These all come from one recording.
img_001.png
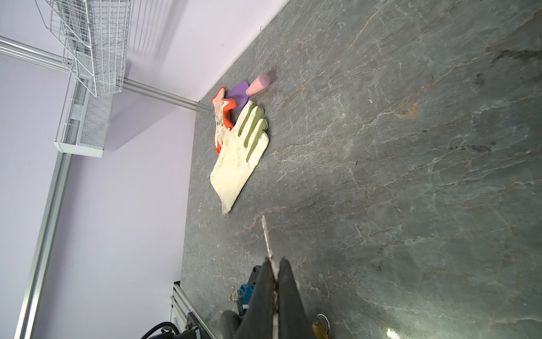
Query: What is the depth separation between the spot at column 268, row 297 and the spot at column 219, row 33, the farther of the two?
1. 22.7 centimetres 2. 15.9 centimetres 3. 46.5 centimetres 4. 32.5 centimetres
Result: 3
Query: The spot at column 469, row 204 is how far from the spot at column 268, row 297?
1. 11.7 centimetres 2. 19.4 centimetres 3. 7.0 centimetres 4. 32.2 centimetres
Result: 2
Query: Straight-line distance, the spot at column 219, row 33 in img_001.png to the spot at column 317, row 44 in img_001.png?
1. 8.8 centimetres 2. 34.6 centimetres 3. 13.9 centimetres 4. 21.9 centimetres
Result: 2
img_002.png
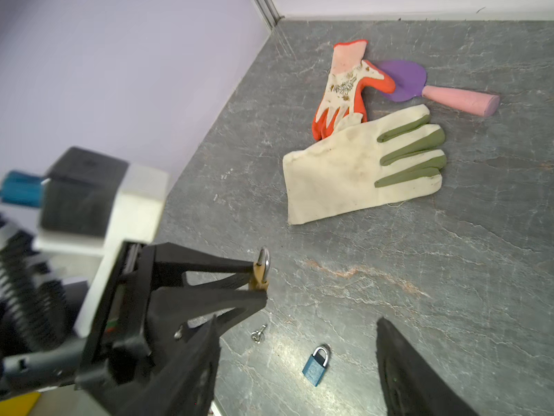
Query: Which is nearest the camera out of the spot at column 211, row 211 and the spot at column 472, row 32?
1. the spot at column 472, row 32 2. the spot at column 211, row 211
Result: 1
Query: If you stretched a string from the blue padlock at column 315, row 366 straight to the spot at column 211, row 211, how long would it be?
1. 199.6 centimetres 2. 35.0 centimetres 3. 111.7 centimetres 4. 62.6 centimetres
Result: 2
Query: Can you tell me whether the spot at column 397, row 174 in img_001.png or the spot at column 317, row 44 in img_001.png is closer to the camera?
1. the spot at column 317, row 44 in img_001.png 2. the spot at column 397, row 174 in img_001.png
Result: 2
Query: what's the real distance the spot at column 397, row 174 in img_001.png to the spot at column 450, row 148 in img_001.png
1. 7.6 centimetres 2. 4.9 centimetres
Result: 2
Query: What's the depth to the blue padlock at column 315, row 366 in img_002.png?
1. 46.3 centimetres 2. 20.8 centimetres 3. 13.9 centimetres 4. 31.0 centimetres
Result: 4
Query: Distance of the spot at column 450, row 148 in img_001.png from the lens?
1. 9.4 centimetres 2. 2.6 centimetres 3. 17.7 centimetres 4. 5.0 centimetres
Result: 3
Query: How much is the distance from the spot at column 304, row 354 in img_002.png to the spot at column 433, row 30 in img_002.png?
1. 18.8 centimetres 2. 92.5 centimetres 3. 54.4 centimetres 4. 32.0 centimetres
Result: 3
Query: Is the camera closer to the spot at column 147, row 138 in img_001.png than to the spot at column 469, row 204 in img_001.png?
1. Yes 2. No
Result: 2
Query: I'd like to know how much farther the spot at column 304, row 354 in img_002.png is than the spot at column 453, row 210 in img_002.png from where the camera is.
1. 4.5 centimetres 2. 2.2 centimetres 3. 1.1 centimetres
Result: 1
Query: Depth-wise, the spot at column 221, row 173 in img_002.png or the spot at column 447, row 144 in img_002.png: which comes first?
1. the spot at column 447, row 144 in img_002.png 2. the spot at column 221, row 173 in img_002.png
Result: 1
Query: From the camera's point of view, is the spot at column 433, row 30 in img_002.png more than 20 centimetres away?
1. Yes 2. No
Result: 1
